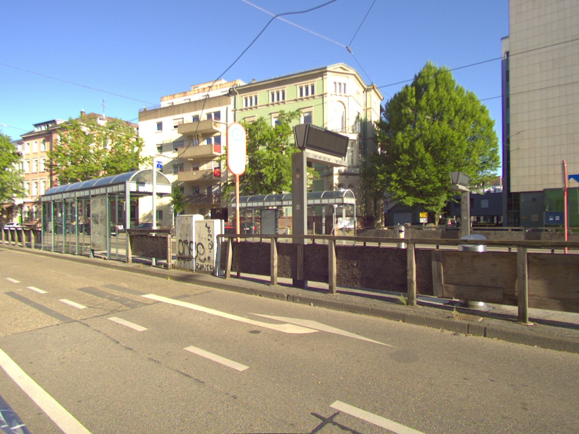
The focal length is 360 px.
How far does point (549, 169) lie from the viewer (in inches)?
1292

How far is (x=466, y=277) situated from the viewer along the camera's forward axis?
517cm

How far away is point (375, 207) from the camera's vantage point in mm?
41181

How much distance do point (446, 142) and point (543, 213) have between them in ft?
42.4

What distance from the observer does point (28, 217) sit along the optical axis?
58.8 metres

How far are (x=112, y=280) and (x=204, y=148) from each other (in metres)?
33.2

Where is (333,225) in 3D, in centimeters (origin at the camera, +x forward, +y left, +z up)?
(2021, -245, -48)

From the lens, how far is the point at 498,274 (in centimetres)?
494

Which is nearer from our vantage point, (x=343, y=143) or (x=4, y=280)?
(x=343, y=143)

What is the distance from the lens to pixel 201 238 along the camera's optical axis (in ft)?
29.6

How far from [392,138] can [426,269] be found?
30.9 m

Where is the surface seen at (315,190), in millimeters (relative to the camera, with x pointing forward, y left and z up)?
(36222, -2526, 2534)

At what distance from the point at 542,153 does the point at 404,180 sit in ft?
46.1

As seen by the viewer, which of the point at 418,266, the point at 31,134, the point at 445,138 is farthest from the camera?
the point at 31,134

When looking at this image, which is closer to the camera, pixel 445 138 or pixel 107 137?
pixel 445 138

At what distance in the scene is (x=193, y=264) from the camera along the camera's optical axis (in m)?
9.14

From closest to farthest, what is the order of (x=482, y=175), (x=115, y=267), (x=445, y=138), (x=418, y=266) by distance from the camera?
(x=418, y=266), (x=115, y=267), (x=445, y=138), (x=482, y=175)

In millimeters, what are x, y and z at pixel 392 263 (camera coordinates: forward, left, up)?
(5872, -1652, -733)

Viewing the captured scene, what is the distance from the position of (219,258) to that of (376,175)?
26.2 metres

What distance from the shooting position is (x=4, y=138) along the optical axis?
55350 mm

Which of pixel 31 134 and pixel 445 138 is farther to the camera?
pixel 31 134

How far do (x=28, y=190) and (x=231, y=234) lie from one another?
215 feet

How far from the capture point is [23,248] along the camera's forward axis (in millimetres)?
18261
